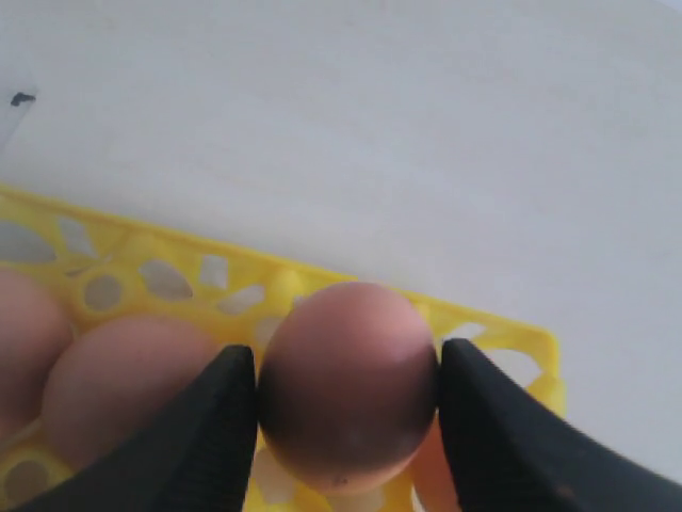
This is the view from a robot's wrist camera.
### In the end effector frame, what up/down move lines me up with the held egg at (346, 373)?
1 cm up

